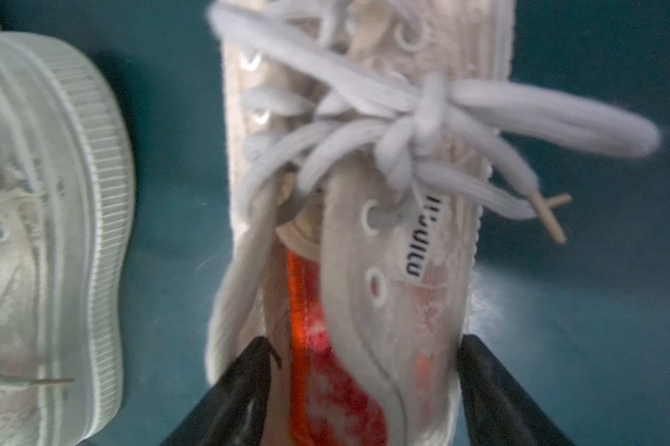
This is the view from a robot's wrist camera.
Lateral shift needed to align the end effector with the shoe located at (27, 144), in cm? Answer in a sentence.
I need to move sideways to line up with the shoe located at (27, 144), and the move is 15.0 cm left.
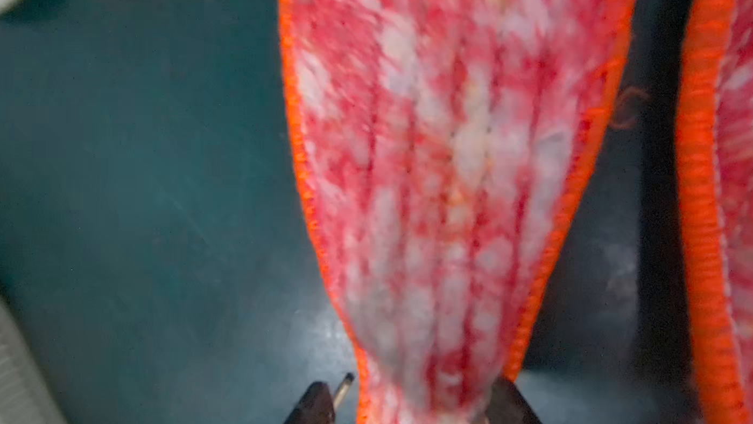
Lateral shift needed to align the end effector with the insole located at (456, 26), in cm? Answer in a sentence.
I need to move sideways to line up with the insole located at (456, 26), and the move is 1.1 cm right.
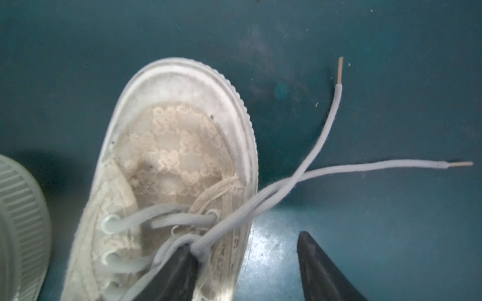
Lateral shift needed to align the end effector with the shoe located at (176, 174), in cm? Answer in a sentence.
I need to move sideways to line up with the shoe located at (176, 174), and the move is 4.2 cm left.
